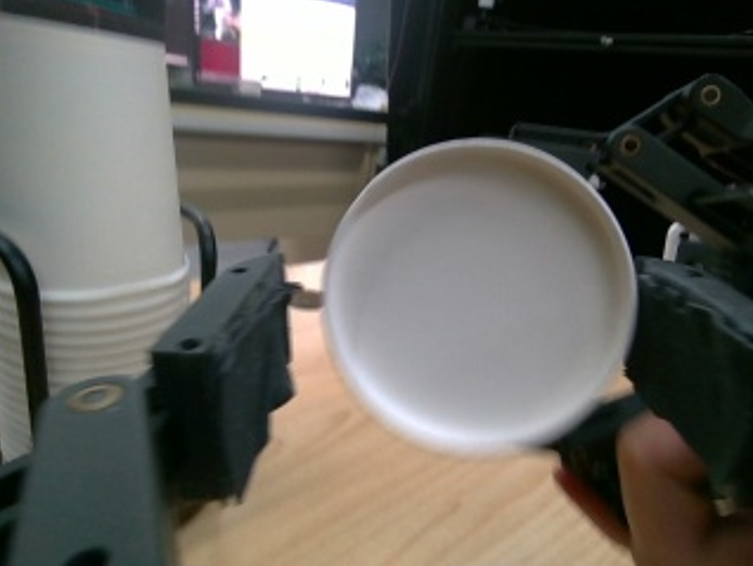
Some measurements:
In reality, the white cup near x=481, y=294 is 5.3cm wide.
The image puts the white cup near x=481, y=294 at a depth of 9.0cm.
